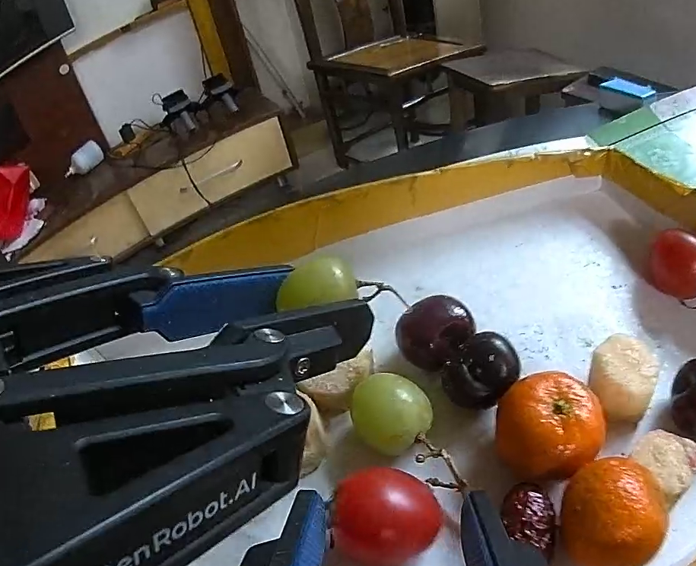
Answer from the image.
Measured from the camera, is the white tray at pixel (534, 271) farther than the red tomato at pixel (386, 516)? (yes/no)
yes
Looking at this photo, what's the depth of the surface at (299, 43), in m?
1.821 meters
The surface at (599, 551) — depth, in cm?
9.5 centimeters
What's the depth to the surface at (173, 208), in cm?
159.0 centimeters
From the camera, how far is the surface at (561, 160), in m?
0.222 meters
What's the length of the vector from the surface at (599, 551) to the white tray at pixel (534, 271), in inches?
5.3 inches
